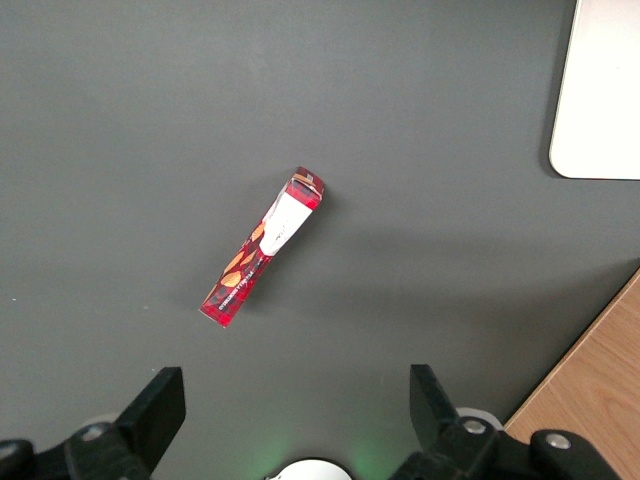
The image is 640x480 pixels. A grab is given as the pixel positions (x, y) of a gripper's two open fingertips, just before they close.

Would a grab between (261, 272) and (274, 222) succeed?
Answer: No

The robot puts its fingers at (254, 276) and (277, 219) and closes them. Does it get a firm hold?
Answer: No

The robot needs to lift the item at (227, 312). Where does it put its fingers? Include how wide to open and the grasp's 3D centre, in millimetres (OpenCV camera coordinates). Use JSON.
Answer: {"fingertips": [[243, 234], [280, 274]], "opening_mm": 68, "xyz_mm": [-76, 12, 487]}

